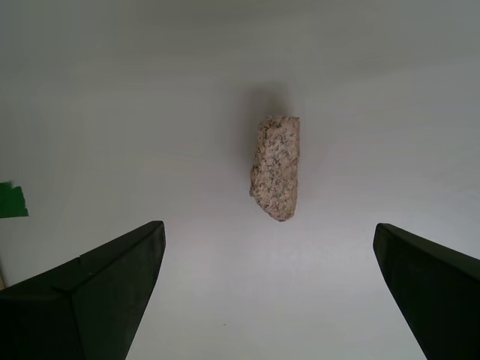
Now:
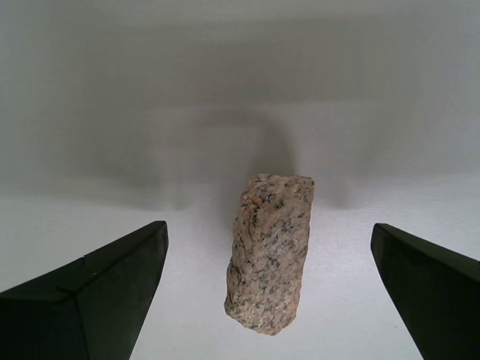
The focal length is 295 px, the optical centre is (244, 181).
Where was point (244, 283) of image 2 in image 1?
[260, 172]
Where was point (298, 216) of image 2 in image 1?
[290, 135]
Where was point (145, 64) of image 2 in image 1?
[199, 56]
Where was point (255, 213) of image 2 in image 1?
[266, 131]
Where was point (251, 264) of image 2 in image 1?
[264, 160]
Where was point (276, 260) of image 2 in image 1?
[278, 161]
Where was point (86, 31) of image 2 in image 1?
[166, 38]
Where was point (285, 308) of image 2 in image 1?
[285, 201]
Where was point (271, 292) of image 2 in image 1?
[276, 183]
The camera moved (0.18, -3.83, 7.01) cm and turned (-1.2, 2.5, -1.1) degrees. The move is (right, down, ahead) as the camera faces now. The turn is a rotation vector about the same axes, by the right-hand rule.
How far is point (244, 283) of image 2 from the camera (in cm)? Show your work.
Match in image 1: (260, 172)
Lens distortion: small
Corrected for the turn = (260, 172) rotated by (1.2, -2.5, 1.1) degrees = (247, 166)
Disparity in y = 166 − 283 = -117 px
Pixels from centre = 166 − 181 = -15 px
Depth = (focal length × move down − pixels from centre × move ahead) / disparity = (295 × (-3.83) − (-15) × 7.01) / (-117) = (-1129.85 − (-105.15)) / (-117) = -1024.7 / (-117) = 8.8 cm
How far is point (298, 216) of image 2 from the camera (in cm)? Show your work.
Match in image 1: (290, 135)
Lens distortion: small
Corrected for the turn = (290, 135) rotated by (1.2, -2.5, 1.1) degrees = (278, 130)
Disparity in y = 130 − 216 = -86 px
Pixels from centre = 130 − 181 = -51 px
Depth = (focal length × move down − pixels from centre × move ahead) / disparity = (295 × (-3.83) − (-51) × 7.01) / (-86) = (-1129.85 − (-357.51)) / (-86) = -772.34 / (-86) = 9.0 cm
